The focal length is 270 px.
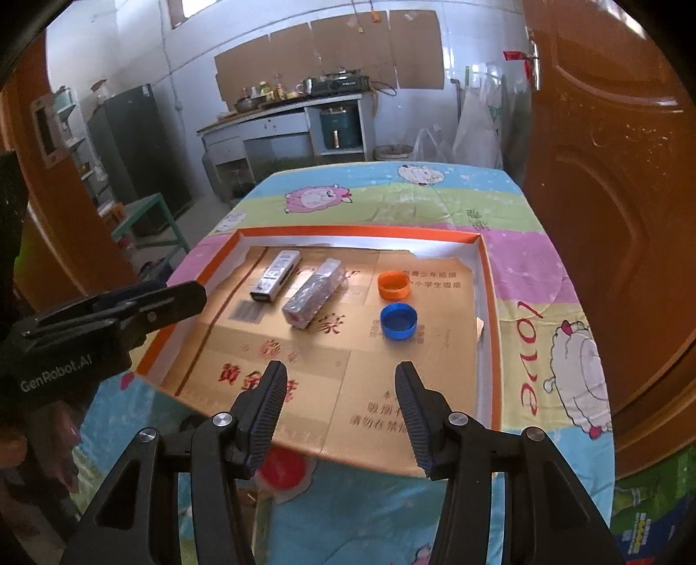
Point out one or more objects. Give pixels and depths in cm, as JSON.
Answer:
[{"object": "blue cap", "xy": [398, 321], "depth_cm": 21.5}, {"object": "box", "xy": [276, 270], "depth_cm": 28.5}, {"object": "orange cap", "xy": [393, 285], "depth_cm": 25.2}, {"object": "red cap", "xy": [283, 471], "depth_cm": 14.8}]

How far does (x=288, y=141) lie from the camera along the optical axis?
1731 millimetres

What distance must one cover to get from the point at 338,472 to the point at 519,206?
17.09 inches

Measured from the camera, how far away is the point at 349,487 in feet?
0.472

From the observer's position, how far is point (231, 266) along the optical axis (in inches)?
12.79

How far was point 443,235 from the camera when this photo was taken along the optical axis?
0.860 ft

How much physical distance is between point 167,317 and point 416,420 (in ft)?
0.396

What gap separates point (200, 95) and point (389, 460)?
9.297ft

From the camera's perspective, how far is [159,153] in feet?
6.100

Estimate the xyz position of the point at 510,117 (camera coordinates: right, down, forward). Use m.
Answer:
(0.917, -0.986, 1.006)

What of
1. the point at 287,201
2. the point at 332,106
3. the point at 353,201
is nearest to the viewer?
the point at 353,201

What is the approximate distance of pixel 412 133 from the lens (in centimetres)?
163.3

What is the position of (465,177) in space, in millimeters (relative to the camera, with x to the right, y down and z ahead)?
(228, -224, 431)

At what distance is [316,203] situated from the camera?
0.422 m

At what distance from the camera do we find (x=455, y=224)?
0.325 metres

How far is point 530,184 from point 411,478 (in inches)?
39.60

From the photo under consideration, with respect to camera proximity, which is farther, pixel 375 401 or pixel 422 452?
pixel 375 401

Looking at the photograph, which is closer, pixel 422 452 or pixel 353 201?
pixel 422 452
